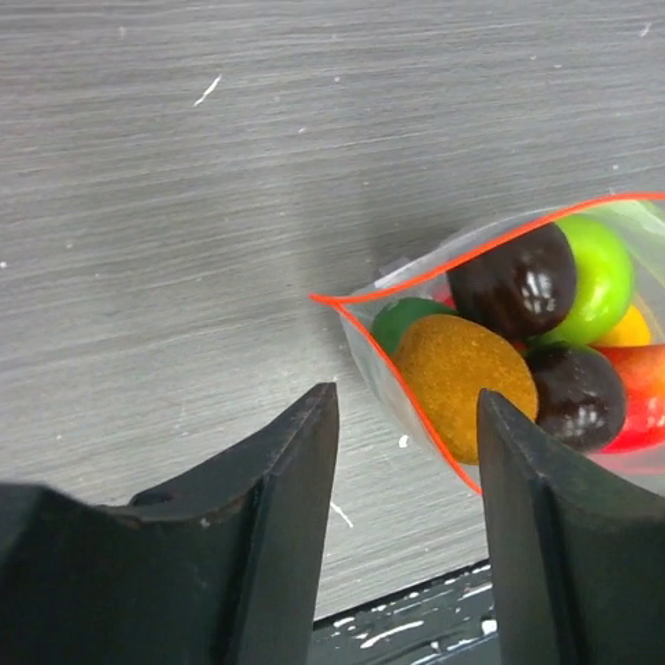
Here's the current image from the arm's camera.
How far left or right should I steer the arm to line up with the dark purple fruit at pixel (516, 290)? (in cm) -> right by 4.9 centimetres
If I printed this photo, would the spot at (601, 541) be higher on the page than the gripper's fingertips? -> no
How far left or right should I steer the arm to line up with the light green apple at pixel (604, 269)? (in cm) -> right by 10.3 centimetres
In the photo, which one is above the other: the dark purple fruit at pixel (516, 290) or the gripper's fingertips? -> the dark purple fruit at pixel (516, 290)
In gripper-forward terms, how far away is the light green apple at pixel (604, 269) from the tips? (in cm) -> approximately 12.8 centimetres
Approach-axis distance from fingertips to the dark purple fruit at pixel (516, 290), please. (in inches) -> approximately 3.6 inches
